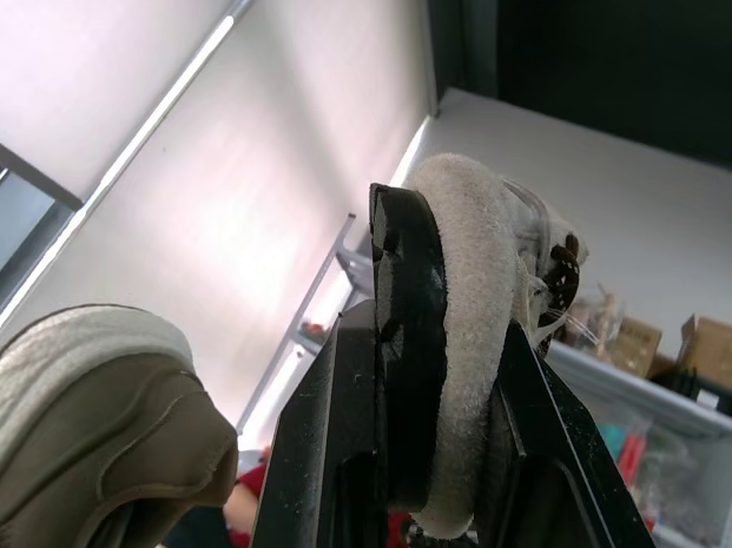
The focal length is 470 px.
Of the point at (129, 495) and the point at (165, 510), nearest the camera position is the point at (129, 495).
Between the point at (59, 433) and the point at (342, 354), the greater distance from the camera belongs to the point at (59, 433).
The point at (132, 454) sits 17.6cm from the camera.
